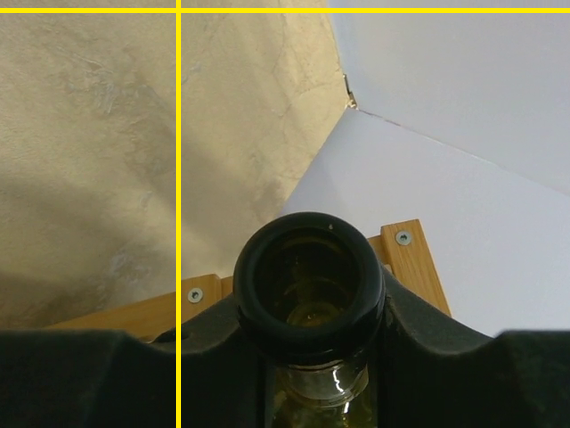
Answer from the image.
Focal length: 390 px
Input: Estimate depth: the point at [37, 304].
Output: 22.4 cm
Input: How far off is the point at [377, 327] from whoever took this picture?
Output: 8.2 cm
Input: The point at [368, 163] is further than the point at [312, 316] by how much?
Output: 33.7 cm
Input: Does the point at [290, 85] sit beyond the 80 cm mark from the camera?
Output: Nope
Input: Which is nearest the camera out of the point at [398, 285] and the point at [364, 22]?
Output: The point at [398, 285]
